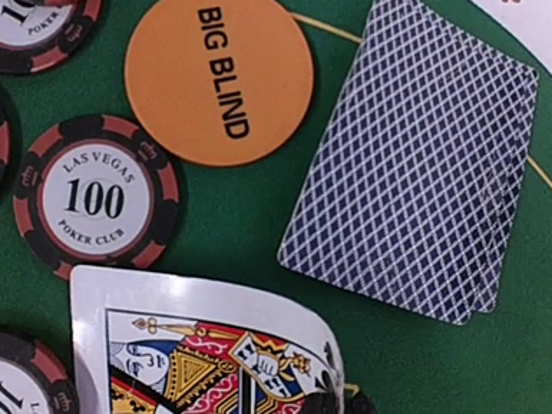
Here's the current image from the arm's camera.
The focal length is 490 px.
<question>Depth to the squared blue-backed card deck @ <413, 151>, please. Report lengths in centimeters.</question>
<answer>12.9</answer>
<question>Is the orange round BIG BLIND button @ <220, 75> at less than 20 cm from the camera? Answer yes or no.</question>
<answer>yes</answer>
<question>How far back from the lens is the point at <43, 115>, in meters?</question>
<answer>0.108</answer>
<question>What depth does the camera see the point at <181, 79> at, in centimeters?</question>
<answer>11.5</answer>
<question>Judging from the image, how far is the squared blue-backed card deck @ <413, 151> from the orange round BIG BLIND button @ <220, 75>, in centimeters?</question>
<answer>5.6</answer>
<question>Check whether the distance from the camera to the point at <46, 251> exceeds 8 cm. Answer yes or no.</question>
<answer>yes</answer>
